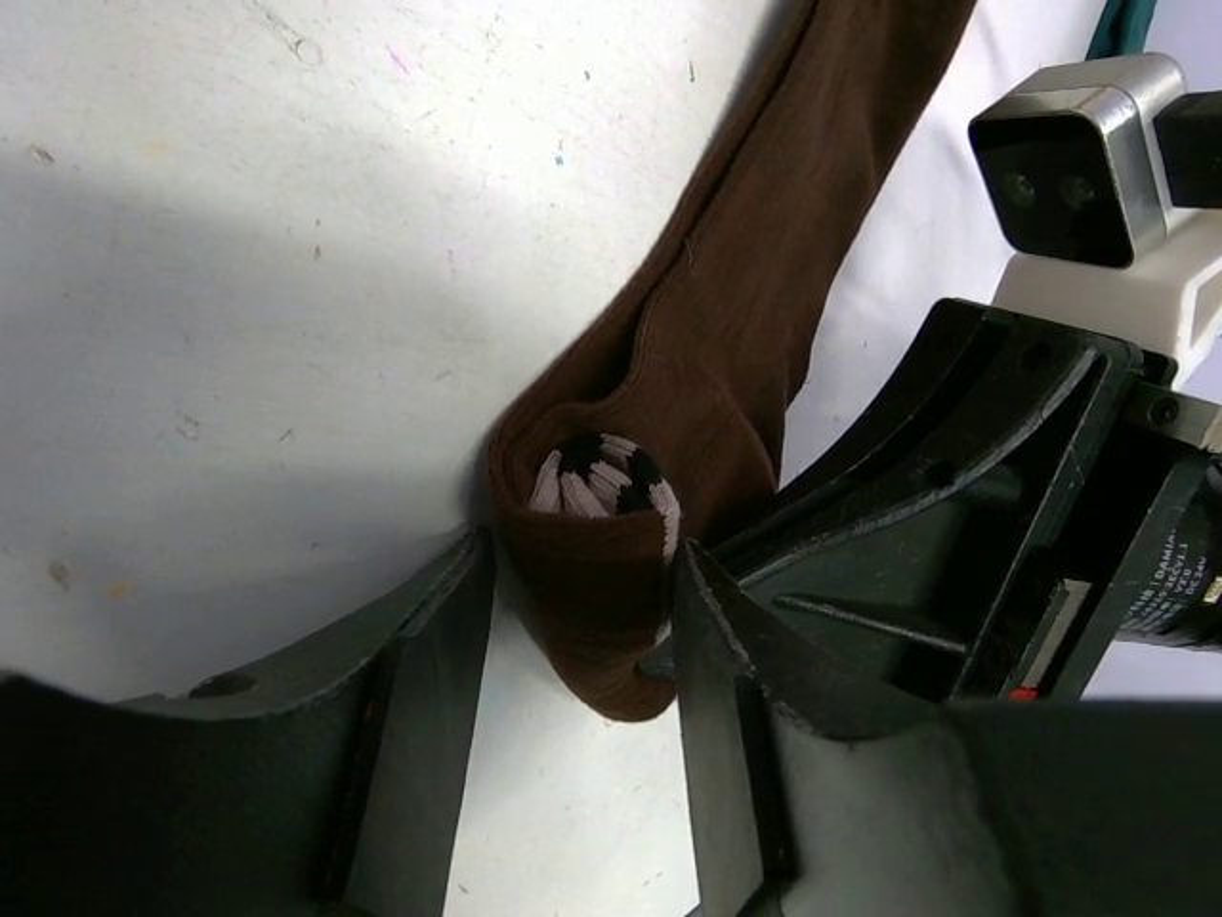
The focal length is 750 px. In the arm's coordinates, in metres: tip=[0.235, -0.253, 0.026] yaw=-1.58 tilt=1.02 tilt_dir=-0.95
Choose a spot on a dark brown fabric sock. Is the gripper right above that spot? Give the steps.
Dark brown fabric sock: at (690, 371)
Where the gripper would land: (578, 552)
Gap right in the picture ≈ 0.052 m
Gap up in the picture ≈ 0.025 m
Picture right, in the arm's axes = (cos(yaw), sin(yaw)) = (cos(-1.58), sin(-1.58)) = (-0.009, -1.000)
Picture up, in the arm's axes = (-sin(yaw), cos(yaw)) = (1.000, -0.009)
Move = gap right × picture right + gap up × picture up = 0.052 × (-0.009, -1.000) + 0.025 × (1.000, -0.009) = (0.025, -0.052) m
New position = tip + move = (0.235, -0.253) + (0.025, -0.052) = (0.260, -0.305) m
Distance to move = √(0.025² + (-0.052)²) = 0.058 m
Lined up (within 0.02 m)? 0.058 ≥ 0.02, so no
